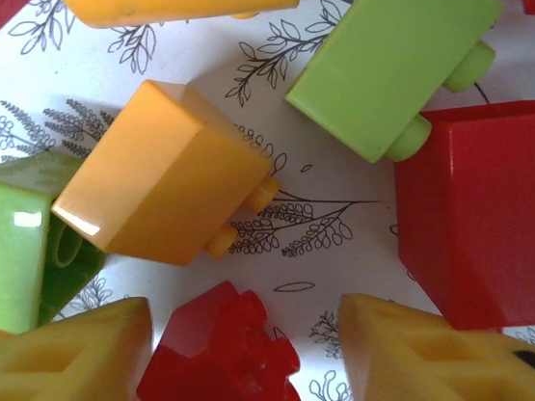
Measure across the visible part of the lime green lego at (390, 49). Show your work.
True span ≈ 1.9 cm
Endpoints: (345, 14), (438, 86)
Span in the image = √((438 − 345)² + (86 − 14)²) = 118 px
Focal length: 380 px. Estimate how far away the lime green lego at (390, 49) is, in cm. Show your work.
Distance = focal length × true span ÷ span in the image = 380 × 1.9 ÷ 118 = 6.1 cm
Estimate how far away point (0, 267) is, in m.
0.07
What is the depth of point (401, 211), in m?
0.09
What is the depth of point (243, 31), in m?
0.09
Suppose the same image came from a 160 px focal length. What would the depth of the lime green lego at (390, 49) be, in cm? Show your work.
Distance = focal length × true span ÷ span in the image = 160 × 1.9 ÷ 118 = 2.6 cm
